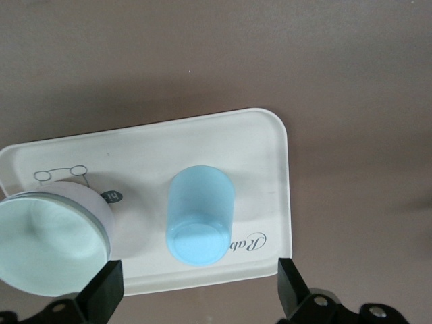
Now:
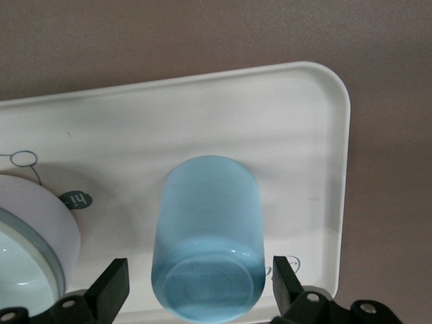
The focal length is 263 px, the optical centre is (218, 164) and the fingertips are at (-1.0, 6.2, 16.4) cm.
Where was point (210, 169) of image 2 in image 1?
[200, 174]
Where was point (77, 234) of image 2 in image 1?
[113, 220]
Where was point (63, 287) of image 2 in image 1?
[109, 250]
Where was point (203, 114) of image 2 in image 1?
[194, 140]
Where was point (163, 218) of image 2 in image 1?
[170, 205]
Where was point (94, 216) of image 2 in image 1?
[124, 207]
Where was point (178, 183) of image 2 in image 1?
[179, 184]
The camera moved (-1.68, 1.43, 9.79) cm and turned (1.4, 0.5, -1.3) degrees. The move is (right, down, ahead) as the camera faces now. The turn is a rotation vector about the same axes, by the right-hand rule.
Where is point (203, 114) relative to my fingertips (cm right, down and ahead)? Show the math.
Match in image 1: (194, 140)
Lens distortion: small
Without the rotation = (194, 140) rotated by (-1.4, -0.5, 1.3) degrees = (192, 146)
Disparity in y = 146 − 114 = 32 px
Pixels from centre = 146 − 164 = -18 px
Depth = (focal length × move down − pixels from centre × move ahead) / disparity = (263 × 1.43 − (-18) × 9.79) / 32 = (376.09 − (-176.22)) / 32 = 552.31 / 32 = 17.3 cm
Right of the camera = (x − centre x) × depth / focal length = (203 − 218) × 17.3 / 263 = -1.0 cm
Down from the camera = (y − centre y) × depth / focal length = (114 − 164) × 17.3 / 263 = -3.3 cm
Offset = (right, down, depth) − fingertips = (-1.0, -3.3, 17.3) − (-1.0, 6.2, 16.4) = (0.0, -9.5, 0.9) cm
Between the fingers? no
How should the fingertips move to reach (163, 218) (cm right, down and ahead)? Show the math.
Match in image 1: (170, 205)
Lens distortion: small
Without the rotation = (170, 205) rotated by (-1.4, -0.5, 1.3) degrees = (166, 211)
Disparity in y = 211 − 218 = -7 px, too small to triangulate
Depth ≈ 14.7 cm
Right of the camera = (x − centre x) × depth / focal length = (163 − 218) × 14.7 / 263 = -3.1 cm
Down from the camera = (y − centre y) × depth / focal length = (218 − 164) × 14.7 / 263 = 3.0 cm
Offset = (right, down, depth) − fingertips = (-3.1, 3.0, 14.7) − (-1.0, 6.2, 16.4) = (-2.1, -3.2, -1.7) cm
Between the fingers? no
